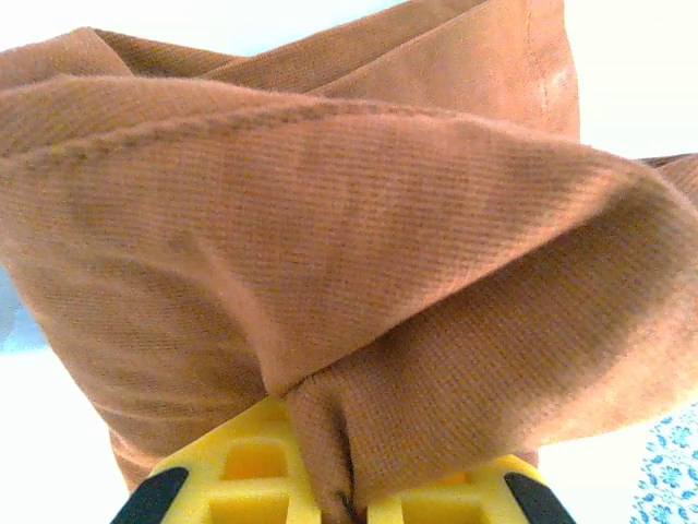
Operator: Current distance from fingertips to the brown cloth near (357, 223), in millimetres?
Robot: Approximately 55mm.
